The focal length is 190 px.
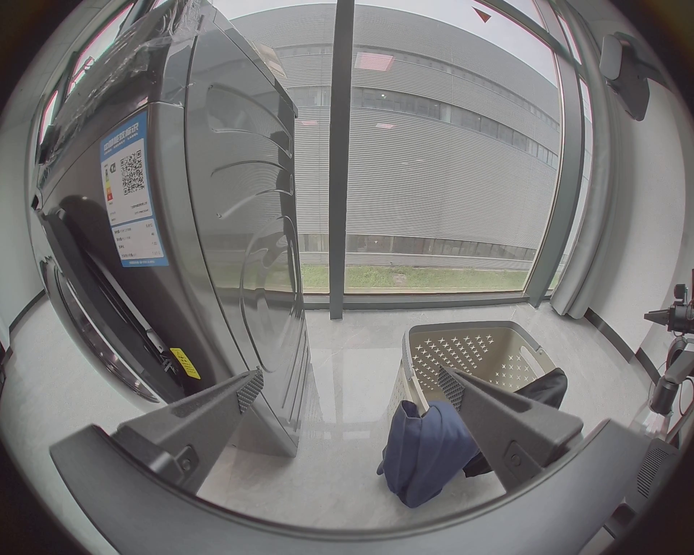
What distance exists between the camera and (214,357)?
0.506 feet

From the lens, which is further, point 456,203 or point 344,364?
point 456,203

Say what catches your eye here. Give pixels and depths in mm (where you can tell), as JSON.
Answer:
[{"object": "navy garment", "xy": [426, 456]}, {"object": "basket", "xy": [470, 348], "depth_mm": 466}]

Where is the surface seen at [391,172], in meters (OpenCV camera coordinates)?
(0.207, -0.482, 0.782)

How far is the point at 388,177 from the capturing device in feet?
2.603

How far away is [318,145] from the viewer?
2.226ft

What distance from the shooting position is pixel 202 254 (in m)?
0.133

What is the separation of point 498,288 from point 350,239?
112.7 centimetres

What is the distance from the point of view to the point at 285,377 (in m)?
0.366

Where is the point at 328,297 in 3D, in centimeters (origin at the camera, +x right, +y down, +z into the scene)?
(-10.1, 11.3, 103.9)

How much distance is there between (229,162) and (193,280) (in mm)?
123

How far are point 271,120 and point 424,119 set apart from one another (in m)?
0.790

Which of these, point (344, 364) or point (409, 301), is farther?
point (409, 301)

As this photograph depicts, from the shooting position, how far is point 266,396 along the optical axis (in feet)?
0.841

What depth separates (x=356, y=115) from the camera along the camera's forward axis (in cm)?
65.5

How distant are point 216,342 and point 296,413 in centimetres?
41.5

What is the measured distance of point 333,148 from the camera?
0.601 metres

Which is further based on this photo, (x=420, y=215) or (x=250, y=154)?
(x=420, y=215)
